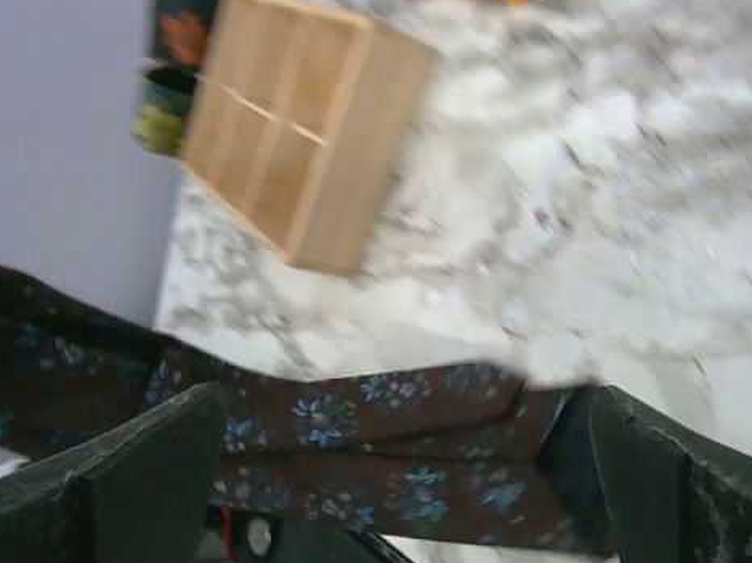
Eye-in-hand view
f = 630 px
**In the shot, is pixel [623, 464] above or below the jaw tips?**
below

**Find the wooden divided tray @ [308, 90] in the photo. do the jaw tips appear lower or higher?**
lower

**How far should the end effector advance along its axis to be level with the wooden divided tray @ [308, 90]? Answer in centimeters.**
32.4 cm

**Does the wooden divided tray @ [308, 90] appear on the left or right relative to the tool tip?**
left

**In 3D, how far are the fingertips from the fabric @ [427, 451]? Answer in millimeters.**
205 mm

